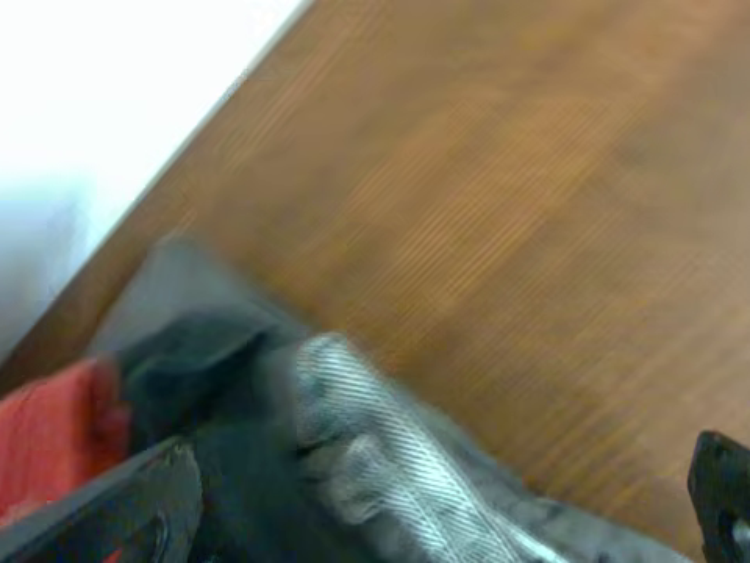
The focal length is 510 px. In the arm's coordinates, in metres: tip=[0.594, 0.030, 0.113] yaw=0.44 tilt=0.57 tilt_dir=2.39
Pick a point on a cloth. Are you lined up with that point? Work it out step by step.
Cloth: at (42, 440)
Spot straight below the gripper: (510, 385)
Error right in the picture ~ -0.106 m
Error up in the picture ~ -0.005 m
Picture right, in the arm's axes = (cos(yaw), sin(yaw)) = (cos(0.44), sin(0.44)) = (0.905, 0.426)
Picture up, in the arm's axes = (-sin(yaw), cos(yaw)) = (-0.426, 0.905)
Move = error right * picture right + error up * picture up = -0.106 * (0.905, 0.426) + (-0.005) * (-0.426, 0.905) = (-0.094, -0.050) m
Target = tip + move = (0.594, 0.030) + (-0.094, -0.050) = (0.500, -0.020) m
Length of the move = sqrt((-0.094)**2 + (-0.050)**2) = 0.106 m
Lined up (within 0.02 m)? 0.106 >= 0.02, so no
